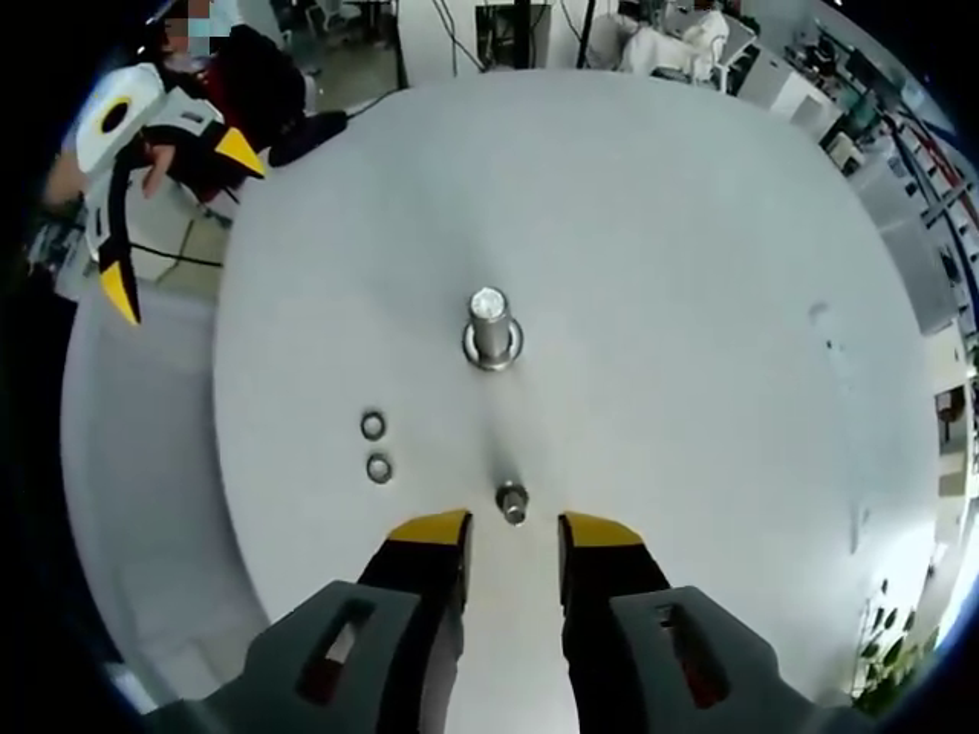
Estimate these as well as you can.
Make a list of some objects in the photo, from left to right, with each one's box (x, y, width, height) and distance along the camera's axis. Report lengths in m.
1. small metal nut: [361, 410, 26, 32]; 0.198 m
2. small metal bolt: [366, 453, 27, 32]; 0.192 m
3. large metal bolt: [463, 287, 60, 85]; 0.162 m
4. large metal ring: [463, 320, 60, 52]; 0.190 m

